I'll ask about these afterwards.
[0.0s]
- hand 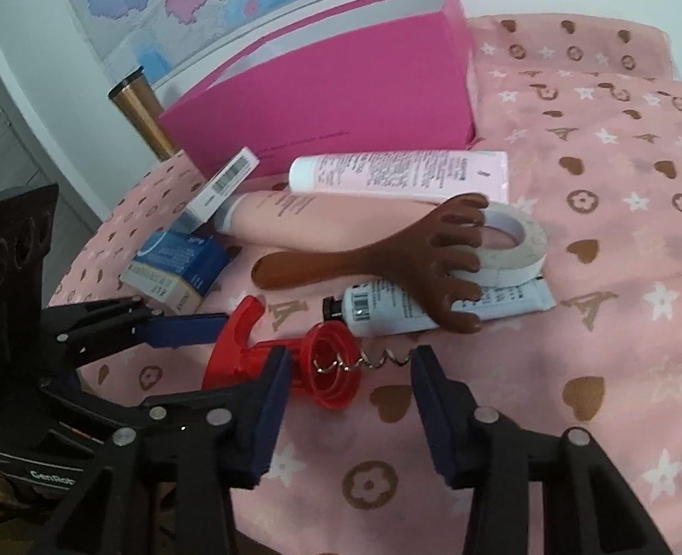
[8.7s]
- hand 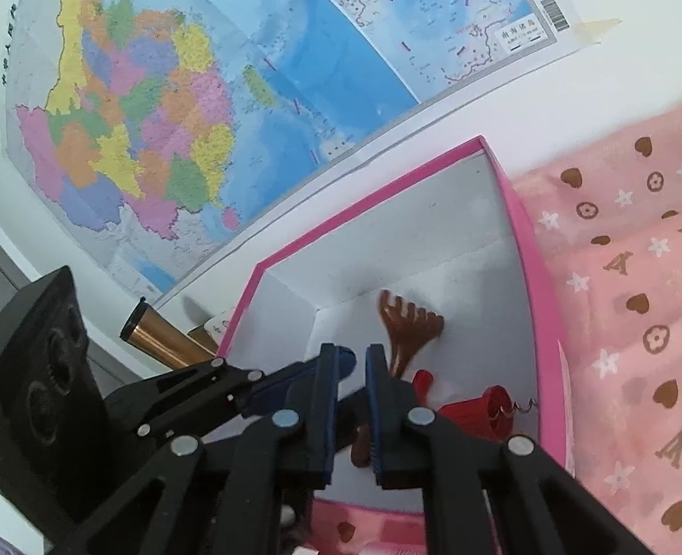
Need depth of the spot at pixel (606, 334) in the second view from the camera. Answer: About 0.163 metres.
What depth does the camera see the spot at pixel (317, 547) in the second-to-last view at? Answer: 0.095 metres from the camera.
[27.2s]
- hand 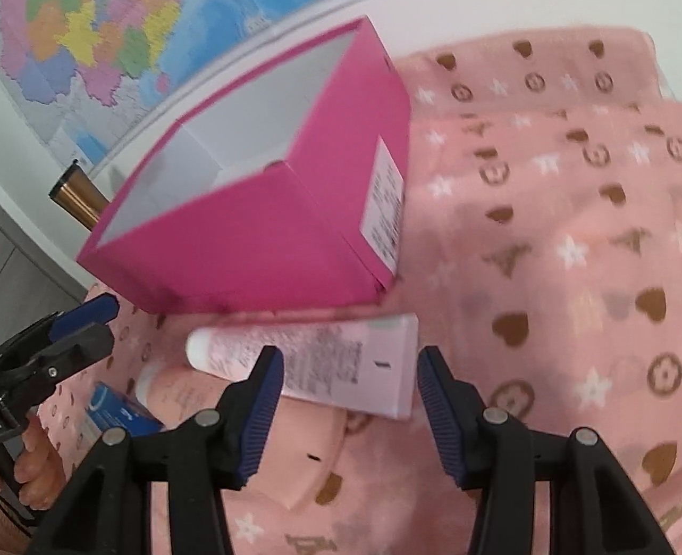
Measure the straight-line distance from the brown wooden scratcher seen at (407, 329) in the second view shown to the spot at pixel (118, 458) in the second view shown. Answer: My estimate is 0.224 metres.
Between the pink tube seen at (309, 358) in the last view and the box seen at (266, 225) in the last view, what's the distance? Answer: The distance is about 0.070 metres.
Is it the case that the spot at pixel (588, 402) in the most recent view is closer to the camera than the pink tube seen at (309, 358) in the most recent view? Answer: yes
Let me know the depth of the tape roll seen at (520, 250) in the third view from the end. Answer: 0.128 metres or so.
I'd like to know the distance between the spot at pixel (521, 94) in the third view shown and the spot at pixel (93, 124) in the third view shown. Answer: Approximately 0.696 metres.
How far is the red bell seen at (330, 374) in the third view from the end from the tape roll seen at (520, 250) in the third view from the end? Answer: approx 0.097 metres
